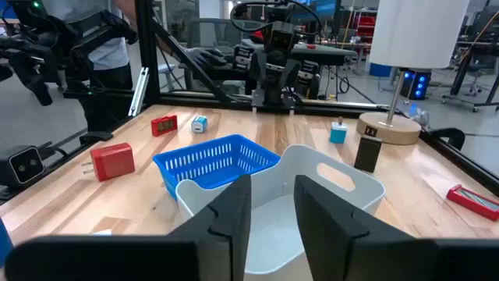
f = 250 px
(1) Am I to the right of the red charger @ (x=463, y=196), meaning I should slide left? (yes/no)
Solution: No
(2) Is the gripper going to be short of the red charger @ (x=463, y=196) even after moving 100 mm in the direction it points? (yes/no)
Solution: Yes
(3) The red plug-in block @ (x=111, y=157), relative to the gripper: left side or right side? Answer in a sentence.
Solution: The red plug-in block @ (x=111, y=157) lies to the gripper's left.
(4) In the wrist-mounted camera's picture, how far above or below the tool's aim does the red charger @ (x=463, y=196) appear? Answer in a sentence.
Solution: In gripper coordinates, the vertical delta from the gripper's pointing axis to the red charger @ (x=463, y=196) is 156 mm down.
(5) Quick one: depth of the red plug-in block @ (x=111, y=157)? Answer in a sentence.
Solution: The estimated depth of the red plug-in block @ (x=111, y=157) from the camera is 390 mm.
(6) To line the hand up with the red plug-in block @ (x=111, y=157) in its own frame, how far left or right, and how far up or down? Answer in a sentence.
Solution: In the gripper frame, pointing the fingers straight at the red plug-in block @ (x=111, y=157) calls for a shift of 225 mm left and 103 mm down.
